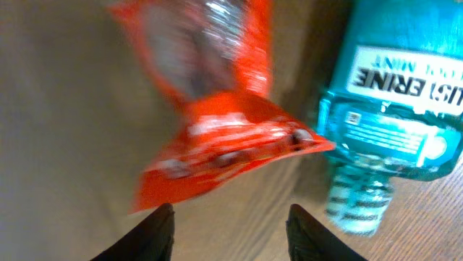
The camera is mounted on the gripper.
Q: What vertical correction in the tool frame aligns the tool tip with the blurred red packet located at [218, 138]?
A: 1.6cm up
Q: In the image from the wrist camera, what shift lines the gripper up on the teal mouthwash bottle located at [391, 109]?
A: 8.3cm to the right, 3.1cm up
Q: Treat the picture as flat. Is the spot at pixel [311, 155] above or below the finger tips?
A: above
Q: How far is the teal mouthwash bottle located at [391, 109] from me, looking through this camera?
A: 12.0cm
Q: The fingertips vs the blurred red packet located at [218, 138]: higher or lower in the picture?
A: lower
